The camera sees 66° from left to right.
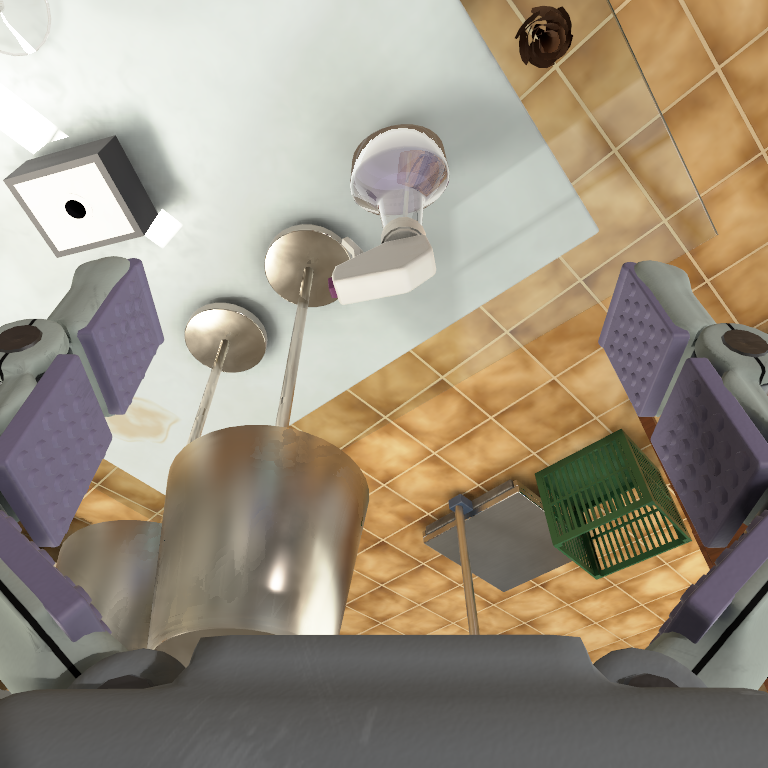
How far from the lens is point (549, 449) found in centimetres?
203.3

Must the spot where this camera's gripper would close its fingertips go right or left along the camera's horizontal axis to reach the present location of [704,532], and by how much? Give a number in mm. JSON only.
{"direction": "right", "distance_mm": 55}

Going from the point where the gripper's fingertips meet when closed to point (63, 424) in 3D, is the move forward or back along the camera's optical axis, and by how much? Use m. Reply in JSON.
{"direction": "back", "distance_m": 0.038}

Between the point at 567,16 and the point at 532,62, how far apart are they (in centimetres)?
4.2

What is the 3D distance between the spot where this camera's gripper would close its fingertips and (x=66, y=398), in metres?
0.070

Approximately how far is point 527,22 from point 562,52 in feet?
0.134

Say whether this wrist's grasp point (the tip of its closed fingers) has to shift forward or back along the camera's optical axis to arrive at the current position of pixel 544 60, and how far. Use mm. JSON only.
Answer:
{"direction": "forward", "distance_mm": 373}

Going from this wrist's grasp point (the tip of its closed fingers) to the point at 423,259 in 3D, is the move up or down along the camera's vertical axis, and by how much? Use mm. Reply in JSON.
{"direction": "up", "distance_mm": 67}

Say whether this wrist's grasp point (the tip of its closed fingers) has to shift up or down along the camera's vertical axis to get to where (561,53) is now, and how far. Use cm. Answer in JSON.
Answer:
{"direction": "up", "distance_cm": 26.3}

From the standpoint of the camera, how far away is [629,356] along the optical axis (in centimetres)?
12.8

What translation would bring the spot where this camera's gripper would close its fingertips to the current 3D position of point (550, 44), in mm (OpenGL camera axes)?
(142, 269, -363)

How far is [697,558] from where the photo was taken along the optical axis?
2.487m

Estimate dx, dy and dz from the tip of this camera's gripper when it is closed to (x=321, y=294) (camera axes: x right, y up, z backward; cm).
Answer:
(-7.2, 8.4, -54.6)

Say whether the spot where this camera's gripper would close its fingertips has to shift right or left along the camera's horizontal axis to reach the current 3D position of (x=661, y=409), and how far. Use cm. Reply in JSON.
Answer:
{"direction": "right", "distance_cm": 5.9}

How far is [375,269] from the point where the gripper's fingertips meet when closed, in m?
0.275

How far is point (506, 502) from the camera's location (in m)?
2.096

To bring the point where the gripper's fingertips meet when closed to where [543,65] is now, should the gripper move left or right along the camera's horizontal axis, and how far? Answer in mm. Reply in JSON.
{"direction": "right", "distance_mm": 138}

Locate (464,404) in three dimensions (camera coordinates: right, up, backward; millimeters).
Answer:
(258, -66, -1890)

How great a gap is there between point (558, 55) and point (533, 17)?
39mm

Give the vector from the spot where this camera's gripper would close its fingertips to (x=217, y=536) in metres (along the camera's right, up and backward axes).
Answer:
(-0.093, -0.106, -0.192)
